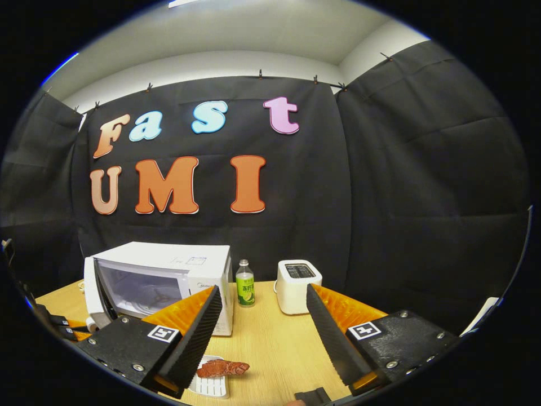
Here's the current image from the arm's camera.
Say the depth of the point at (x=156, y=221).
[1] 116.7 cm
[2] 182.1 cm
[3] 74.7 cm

3

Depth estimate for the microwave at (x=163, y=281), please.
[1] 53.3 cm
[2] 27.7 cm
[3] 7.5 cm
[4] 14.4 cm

1

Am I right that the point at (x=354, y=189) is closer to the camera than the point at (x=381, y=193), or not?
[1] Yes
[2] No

2

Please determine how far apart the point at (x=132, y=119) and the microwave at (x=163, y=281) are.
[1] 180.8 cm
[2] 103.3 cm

2

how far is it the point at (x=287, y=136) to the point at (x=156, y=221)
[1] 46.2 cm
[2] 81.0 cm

2

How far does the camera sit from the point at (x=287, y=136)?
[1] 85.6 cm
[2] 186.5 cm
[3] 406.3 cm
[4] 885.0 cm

1

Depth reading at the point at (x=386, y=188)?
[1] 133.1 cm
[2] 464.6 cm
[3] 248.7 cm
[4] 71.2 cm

4

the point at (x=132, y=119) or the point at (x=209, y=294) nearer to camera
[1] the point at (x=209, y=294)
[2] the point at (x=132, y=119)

1

